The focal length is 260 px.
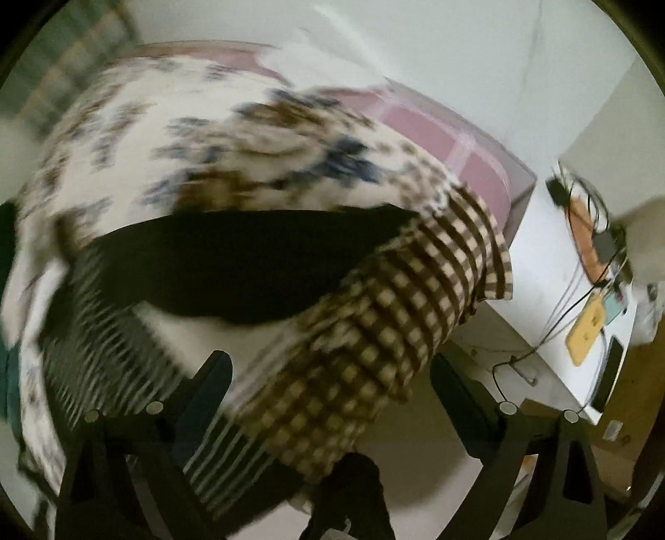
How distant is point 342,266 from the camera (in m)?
0.33

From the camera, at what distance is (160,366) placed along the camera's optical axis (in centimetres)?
31.9

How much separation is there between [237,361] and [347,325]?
15.8 cm

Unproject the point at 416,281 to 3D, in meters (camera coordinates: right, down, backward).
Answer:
(0.108, 0.001, -0.318)

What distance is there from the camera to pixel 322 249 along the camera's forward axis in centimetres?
33.6

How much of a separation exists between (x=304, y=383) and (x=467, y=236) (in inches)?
11.66

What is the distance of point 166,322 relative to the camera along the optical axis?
0.33 metres

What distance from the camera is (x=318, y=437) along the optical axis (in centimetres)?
29.7

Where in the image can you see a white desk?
(552, 266)

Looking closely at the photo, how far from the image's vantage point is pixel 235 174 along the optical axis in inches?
14.30

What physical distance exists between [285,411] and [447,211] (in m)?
0.35

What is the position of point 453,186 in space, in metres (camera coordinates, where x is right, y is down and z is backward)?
(0.182, -0.141, -0.338)

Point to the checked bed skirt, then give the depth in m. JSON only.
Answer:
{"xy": [374, 332], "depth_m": 0.310}

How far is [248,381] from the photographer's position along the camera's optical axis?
31.5 centimetres

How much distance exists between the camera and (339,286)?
1.075 ft

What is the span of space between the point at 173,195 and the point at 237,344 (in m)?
0.28
